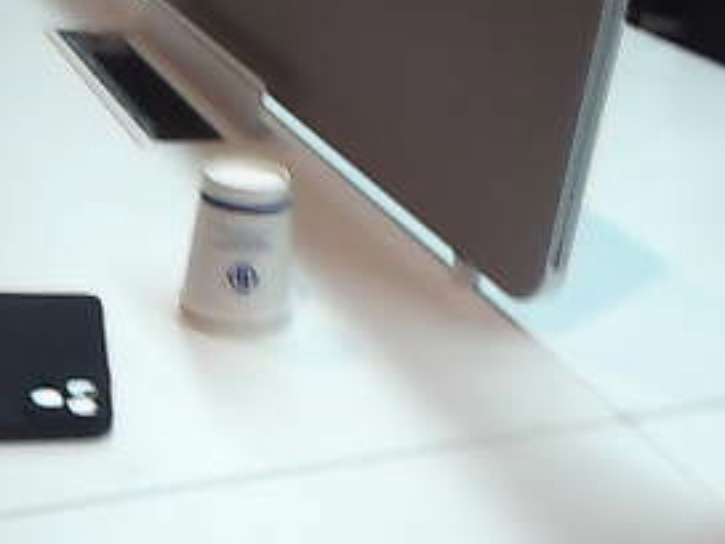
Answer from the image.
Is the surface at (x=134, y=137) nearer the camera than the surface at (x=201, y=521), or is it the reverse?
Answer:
The surface at (x=201, y=521).
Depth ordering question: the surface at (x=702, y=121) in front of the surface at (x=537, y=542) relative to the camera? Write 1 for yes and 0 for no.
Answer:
0
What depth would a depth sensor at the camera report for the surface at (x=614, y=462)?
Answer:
0.668m.
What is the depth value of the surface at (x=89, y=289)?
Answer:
0.791m.
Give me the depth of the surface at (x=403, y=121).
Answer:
0.906m.
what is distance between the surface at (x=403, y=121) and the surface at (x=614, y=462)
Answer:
0.340m.
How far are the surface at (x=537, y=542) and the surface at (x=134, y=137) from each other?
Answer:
0.614m.
